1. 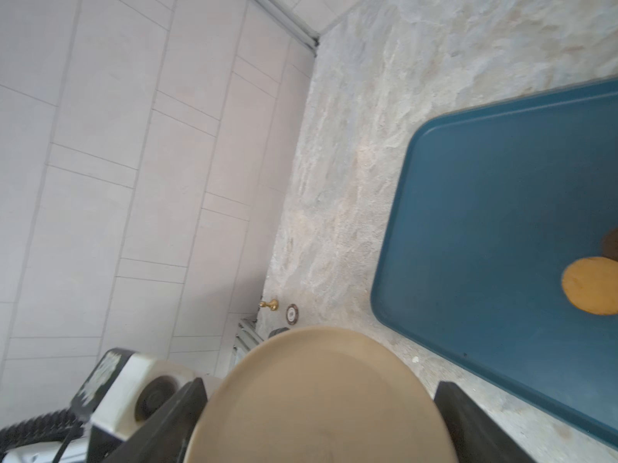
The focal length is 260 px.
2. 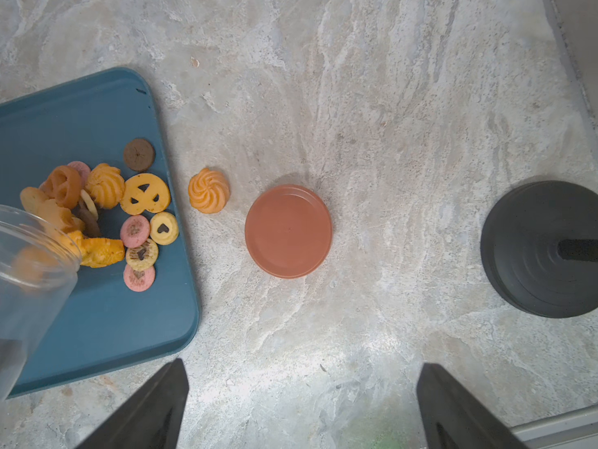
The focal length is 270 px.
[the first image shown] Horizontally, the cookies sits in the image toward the right.
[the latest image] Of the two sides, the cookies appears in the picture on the left.
